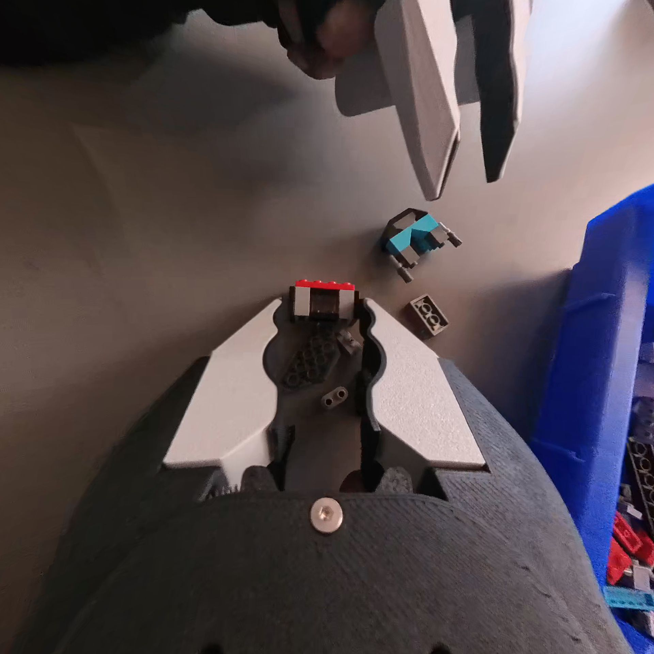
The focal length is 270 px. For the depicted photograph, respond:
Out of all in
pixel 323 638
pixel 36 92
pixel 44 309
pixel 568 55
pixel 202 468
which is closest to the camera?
pixel 323 638

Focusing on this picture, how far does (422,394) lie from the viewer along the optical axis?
0.267 ft

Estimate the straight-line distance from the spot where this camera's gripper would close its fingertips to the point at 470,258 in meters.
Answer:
0.105

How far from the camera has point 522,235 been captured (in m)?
0.189

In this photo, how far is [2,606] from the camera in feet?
0.384

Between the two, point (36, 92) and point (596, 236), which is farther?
point (36, 92)

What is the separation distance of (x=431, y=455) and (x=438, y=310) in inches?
4.52

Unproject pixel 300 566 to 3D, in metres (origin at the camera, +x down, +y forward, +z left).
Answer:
(0.039, 0.044, 0.004)

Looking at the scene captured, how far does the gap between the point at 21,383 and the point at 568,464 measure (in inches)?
9.97

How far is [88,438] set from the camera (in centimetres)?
13.5

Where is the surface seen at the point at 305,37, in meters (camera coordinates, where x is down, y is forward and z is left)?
(-0.140, 0.133, 0.010)

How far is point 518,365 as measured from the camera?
0.548 ft

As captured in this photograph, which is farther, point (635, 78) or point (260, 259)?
point (635, 78)

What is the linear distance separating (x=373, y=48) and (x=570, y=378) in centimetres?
16.7

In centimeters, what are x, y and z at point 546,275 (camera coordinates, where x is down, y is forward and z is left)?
(-3.5, 18.4, -14.7)

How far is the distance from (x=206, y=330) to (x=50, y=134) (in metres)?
0.161

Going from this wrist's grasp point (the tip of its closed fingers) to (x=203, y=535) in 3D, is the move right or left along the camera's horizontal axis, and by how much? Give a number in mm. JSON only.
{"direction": "left", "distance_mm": 20}

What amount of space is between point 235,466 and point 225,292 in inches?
4.53

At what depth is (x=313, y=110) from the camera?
0.640ft

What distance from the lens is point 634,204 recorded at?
0.461 feet

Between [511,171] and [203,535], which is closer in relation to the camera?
[203,535]

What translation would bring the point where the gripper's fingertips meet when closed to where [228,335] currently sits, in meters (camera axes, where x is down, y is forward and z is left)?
(0.019, 0.001, 0.054)

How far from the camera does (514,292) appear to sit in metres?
0.178

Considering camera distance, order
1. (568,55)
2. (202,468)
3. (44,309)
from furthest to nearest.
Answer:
(568,55), (44,309), (202,468)

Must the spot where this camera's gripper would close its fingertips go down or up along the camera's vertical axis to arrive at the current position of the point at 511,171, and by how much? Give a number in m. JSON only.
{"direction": "up", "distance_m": 0.099}

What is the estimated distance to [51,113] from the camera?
0.570 feet

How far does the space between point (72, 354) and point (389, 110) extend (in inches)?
10.09
